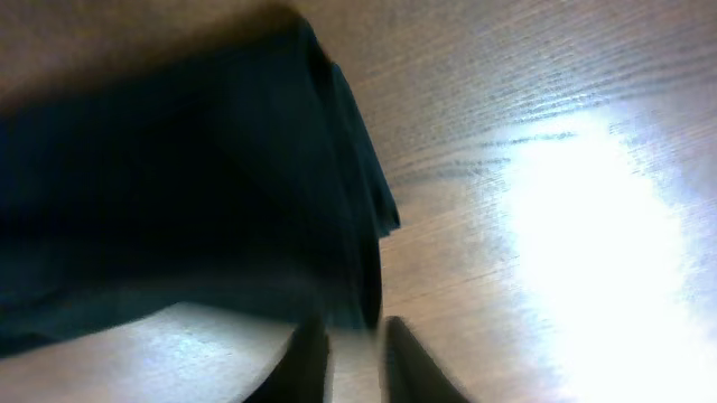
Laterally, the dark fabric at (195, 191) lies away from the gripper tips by 8.7cm to the left.
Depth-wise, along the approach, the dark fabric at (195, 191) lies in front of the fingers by 10.8cm.
